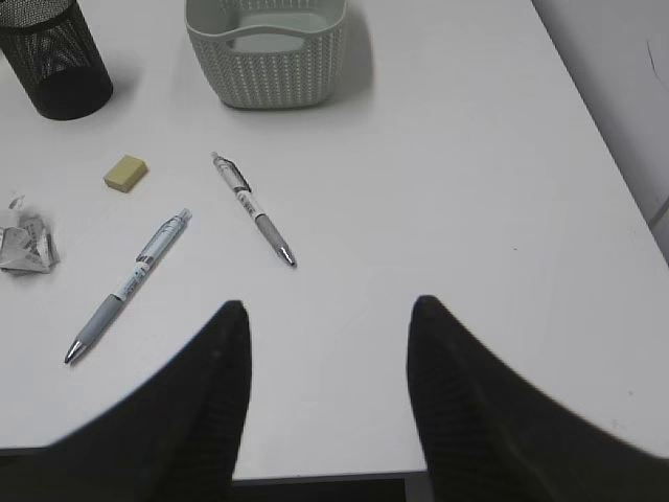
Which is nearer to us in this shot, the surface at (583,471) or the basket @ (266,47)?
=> the surface at (583,471)
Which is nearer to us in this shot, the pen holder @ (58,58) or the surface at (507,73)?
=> the pen holder @ (58,58)
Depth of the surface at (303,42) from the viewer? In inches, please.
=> 17.6 in
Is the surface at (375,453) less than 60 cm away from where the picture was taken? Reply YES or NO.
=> YES
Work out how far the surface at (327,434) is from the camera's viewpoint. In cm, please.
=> 32.4 cm
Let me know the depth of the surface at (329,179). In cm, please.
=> 45.7 cm
